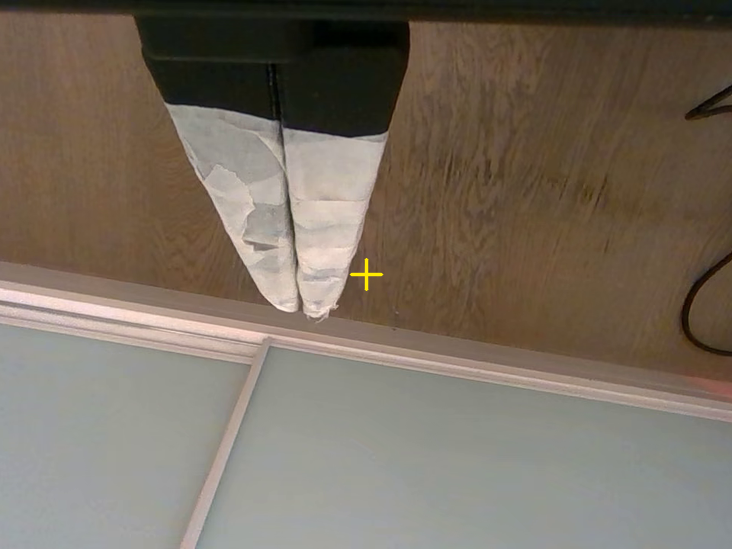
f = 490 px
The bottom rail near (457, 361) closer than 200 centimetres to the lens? yep
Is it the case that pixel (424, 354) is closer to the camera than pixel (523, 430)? nope
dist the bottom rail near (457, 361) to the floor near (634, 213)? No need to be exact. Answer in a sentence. I get 35 centimetres.
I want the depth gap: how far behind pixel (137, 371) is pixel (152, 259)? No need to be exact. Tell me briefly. Approximately 16 centimetres.
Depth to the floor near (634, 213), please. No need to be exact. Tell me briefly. About 75 centimetres from the camera.
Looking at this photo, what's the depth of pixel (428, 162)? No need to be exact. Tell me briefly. Looks like 73 centimetres.
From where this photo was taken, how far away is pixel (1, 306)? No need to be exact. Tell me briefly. Around 76 centimetres.
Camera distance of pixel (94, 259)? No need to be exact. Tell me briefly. About 83 centimetres from the camera.
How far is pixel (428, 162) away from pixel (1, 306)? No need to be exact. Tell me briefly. Roughly 72 centimetres.
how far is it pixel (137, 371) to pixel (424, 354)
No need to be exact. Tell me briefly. Approximately 43 centimetres.
